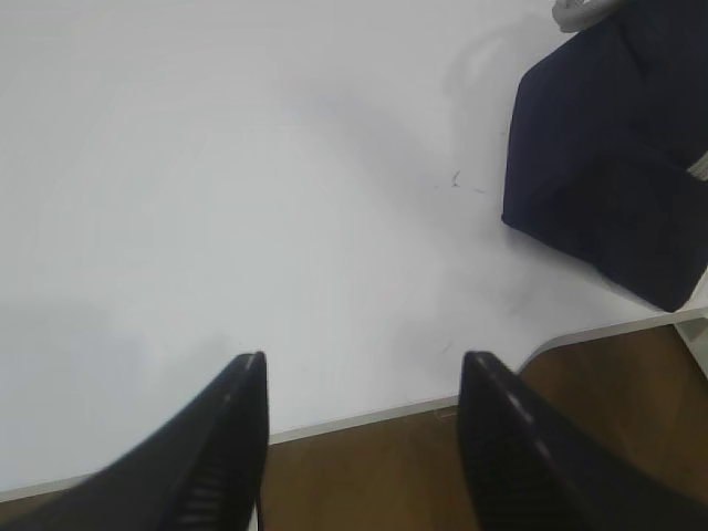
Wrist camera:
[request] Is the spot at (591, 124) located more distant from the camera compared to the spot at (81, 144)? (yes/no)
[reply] No.
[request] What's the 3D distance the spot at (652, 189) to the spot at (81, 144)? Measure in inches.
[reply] 17.8 inches.
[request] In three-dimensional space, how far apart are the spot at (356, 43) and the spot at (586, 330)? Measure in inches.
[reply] 14.8 inches.
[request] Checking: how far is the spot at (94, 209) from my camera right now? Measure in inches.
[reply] 17.4 inches.
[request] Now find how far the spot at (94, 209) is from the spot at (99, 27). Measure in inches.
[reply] 10.9 inches.
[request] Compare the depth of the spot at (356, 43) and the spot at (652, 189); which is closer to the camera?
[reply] The spot at (652, 189).
